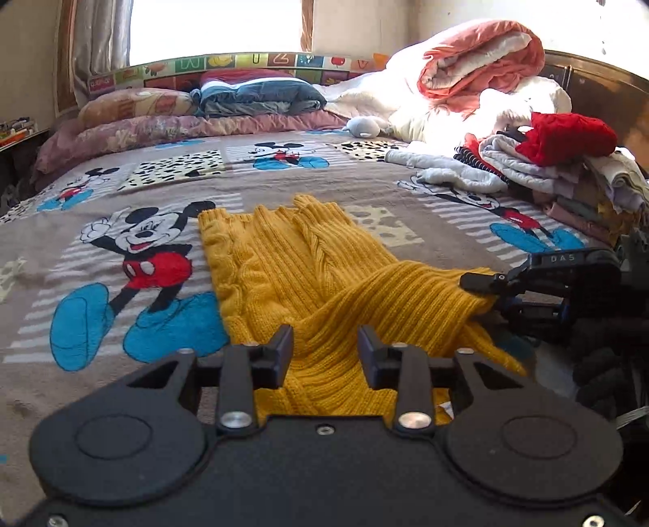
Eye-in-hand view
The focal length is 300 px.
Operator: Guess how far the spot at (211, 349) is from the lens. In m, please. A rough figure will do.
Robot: 0.22 meters
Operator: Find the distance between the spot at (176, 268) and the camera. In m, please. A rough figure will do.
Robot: 0.30 meters
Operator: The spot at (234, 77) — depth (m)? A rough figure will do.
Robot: 1.28 meters
